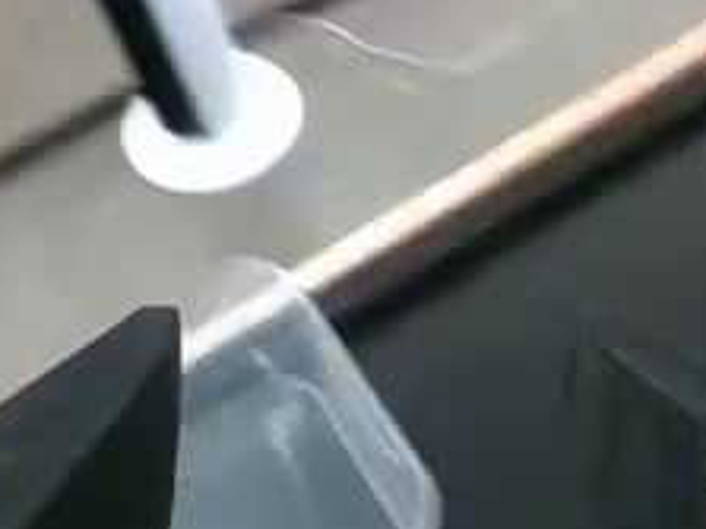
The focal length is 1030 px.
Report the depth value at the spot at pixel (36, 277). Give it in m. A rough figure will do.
1.63

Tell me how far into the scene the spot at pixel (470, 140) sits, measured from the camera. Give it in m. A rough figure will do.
1.61

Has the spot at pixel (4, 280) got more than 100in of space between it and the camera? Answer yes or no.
No.

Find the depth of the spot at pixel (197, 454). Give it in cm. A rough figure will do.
47

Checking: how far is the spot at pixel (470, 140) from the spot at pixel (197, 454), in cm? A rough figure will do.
120

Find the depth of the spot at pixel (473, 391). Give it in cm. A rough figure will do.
46

